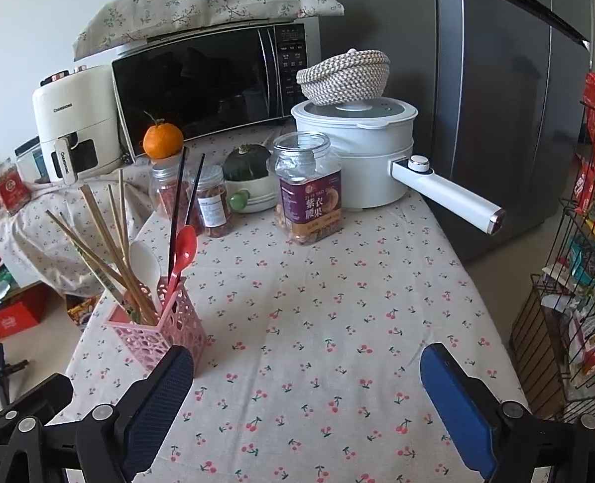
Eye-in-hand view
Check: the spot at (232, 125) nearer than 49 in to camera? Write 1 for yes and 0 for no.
1
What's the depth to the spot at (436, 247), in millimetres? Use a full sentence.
The camera sees the spot at (436, 247) at a depth of 463 mm.
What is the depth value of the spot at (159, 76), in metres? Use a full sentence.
From the viewpoint of this photo, the spot at (159, 76) is 0.549 m away.
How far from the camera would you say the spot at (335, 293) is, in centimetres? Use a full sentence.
The camera is separated from the spot at (335, 293) by 41.3 cm.
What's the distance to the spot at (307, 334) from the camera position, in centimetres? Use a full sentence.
The range from the camera to the spot at (307, 334) is 36.0 cm.
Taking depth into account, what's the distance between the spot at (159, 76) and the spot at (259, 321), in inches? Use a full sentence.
In the real scene, the spot at (159, 76) and the spot at (259, 321) are separated by 21.8 in, point to point.
